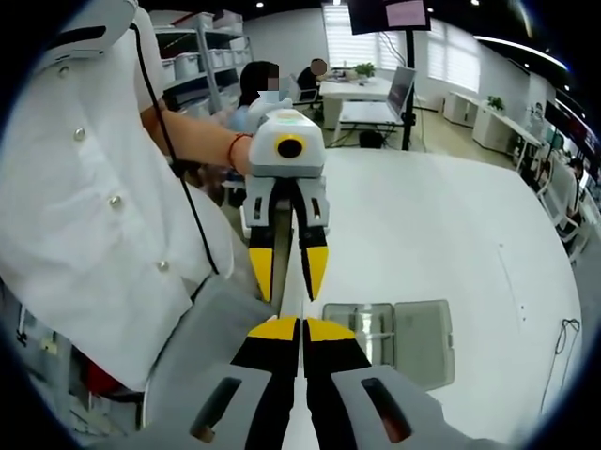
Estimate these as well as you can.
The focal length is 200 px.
1. Can you see whether the box at pixel (377, 329) or the spot at (181, 232) is farther from the camera?
The box at pixel (377, 329)
2. Which one is farther, camera-wise: the spot at (437, 230) or the spot at (445, 141)?
The spot at (445, 141)
3. Depth-wise, which is further back, the spot at (199, 294) or the spot at (371, 246)?
The spot at (371, 246)
4. Estimate how far from the lens the spot at (265, 113) is.
0.169 m
5. Could you work out the distance between the spot at (371, 246) and the box at pixel (377, 329)?
0.185 m
6. Could you check if the spot at (305, 216) is closer to the camera than 0.08 m? True or false?
False
